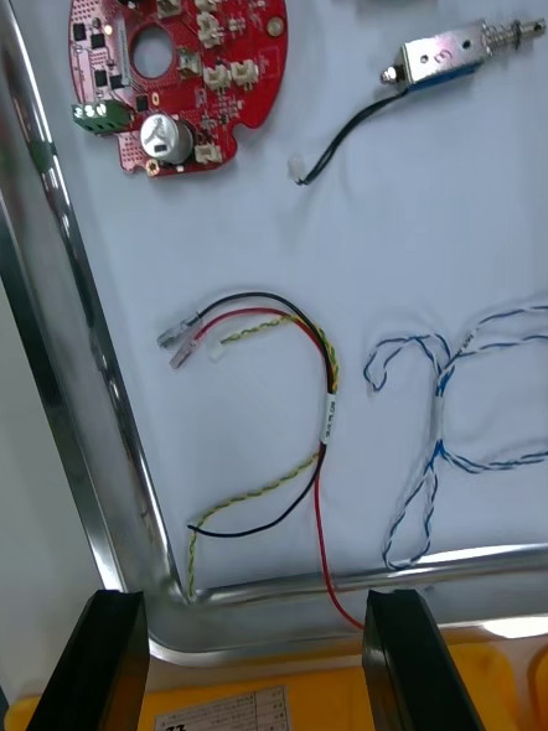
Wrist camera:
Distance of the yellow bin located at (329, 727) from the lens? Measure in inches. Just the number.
9.2
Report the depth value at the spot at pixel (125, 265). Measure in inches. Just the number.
8.5
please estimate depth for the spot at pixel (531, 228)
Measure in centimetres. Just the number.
20.2
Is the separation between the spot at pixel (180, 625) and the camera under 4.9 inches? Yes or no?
no
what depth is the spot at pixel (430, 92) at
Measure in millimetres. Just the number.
191
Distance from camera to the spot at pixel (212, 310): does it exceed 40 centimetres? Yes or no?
no
